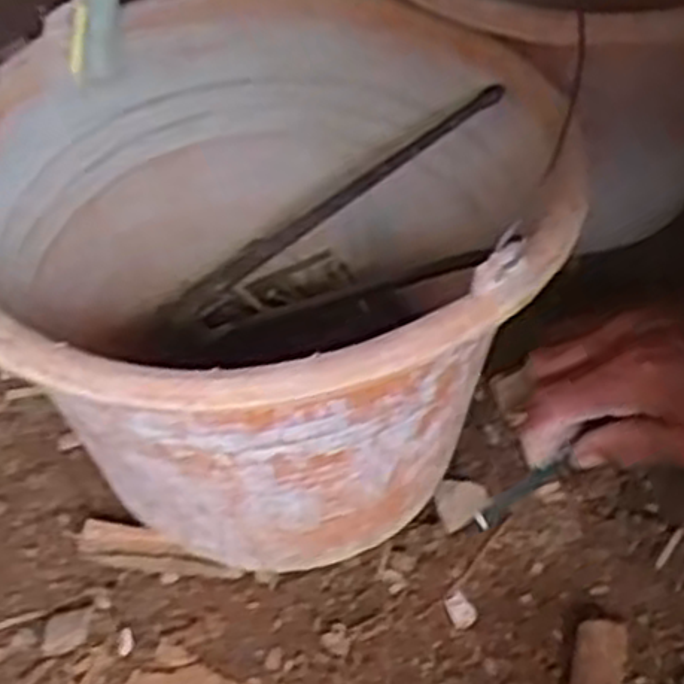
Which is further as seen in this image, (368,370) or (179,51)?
(179,51)

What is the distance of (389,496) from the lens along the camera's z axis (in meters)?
0.54

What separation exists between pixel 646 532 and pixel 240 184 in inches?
11.98

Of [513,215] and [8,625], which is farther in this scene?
[513,215]

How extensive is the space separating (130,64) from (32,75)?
55 millimetres

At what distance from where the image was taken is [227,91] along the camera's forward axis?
0.60m

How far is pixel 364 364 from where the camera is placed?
0.39 meters

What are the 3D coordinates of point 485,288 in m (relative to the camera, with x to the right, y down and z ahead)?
(0.055, -0.020, 0.410)

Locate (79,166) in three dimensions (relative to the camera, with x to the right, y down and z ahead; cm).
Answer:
(-13.4, -9.0, 57.2)

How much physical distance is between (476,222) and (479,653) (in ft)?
0.82

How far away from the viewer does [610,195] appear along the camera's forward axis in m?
0.61

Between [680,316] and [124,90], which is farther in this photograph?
[124,90]

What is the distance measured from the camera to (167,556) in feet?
1.89

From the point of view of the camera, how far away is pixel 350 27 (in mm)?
567

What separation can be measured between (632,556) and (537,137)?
0.24m

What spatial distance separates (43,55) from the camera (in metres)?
0.53

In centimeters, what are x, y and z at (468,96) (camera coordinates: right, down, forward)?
(6.7, -12.9, 56.8)

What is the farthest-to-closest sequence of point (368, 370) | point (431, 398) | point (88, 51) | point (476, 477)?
point (476, 477)
point (88, 51)
point (431, 398)
point (368, 370)

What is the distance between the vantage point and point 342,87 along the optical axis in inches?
23.42

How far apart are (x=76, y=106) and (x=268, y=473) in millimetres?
222

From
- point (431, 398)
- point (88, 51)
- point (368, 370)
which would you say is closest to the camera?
point (368, 370)

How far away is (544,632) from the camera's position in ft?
1.80

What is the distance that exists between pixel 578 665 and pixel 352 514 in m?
0.14
